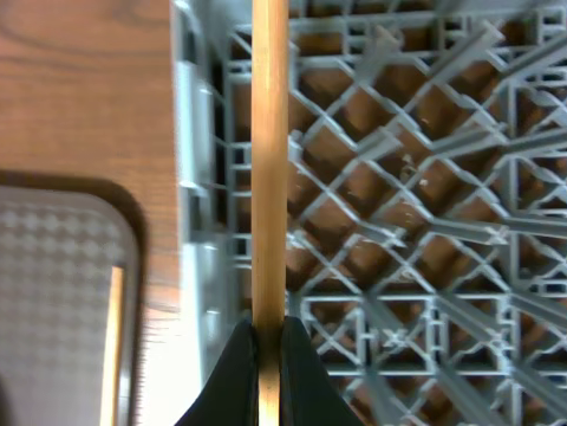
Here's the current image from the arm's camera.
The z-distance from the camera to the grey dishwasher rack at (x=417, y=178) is 290 mm.
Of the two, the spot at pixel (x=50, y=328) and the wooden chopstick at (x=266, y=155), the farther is the spot at pixel (x=50, y=328).
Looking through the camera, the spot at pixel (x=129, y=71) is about 298 mm away.
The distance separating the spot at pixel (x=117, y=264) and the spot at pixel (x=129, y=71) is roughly 155 mm.
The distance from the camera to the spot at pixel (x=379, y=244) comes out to 292 mm.
